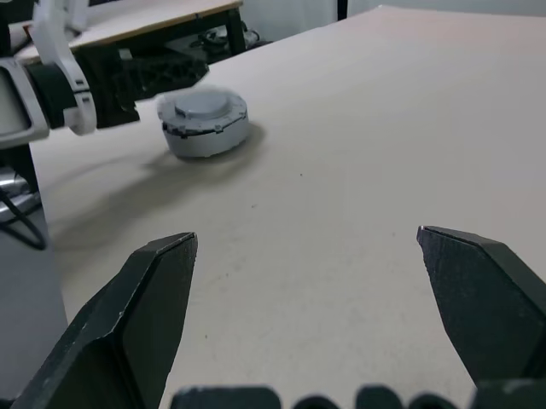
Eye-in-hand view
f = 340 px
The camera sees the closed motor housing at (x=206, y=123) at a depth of 314 millimeters.
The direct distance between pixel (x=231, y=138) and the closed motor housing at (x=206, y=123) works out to 29 millimeters.
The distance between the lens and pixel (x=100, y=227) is 281 millimeters.
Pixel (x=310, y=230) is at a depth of 249 millimeters.
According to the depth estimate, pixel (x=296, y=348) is 183 millimeters from the camera.
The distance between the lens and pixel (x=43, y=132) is 243 millimeters.
